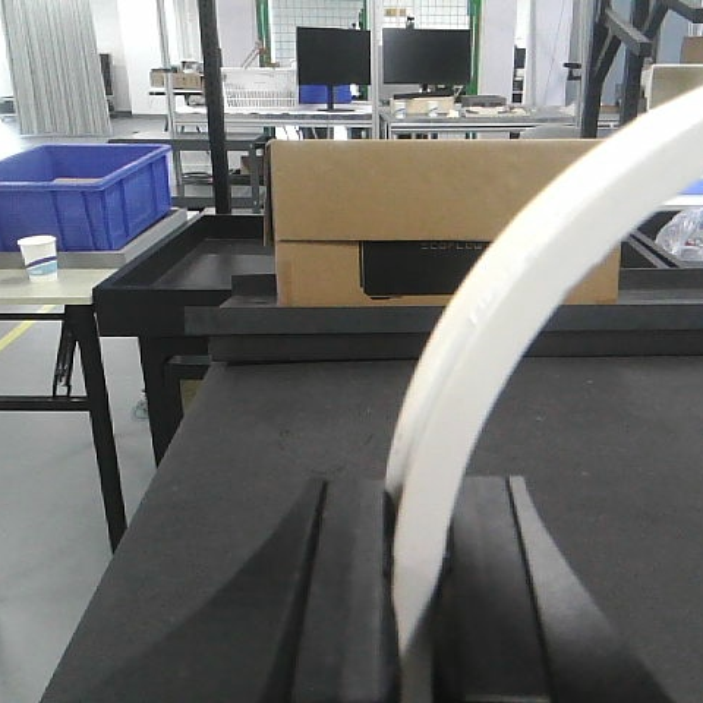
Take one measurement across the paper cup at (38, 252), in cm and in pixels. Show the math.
Actual span ~ 8.4 cm
Opposite edges: (35, 236), (44, 281)
Span in pixels = sqrt((44 - 35)**2 + (281 - 236)**2) = 46 px
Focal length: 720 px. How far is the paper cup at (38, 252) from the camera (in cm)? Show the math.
Distance from the camera = focal length * actual span / span in pixels = 720 * 8.4 / 46 = 131.5 cm
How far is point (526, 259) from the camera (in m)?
0.085
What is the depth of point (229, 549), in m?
0.612
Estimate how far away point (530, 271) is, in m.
0.084
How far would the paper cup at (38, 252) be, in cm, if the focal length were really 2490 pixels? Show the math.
Distance from the camera = focal length * actual span / span in pixels = 2490 * 8.4 / 46 = 454.7 cm
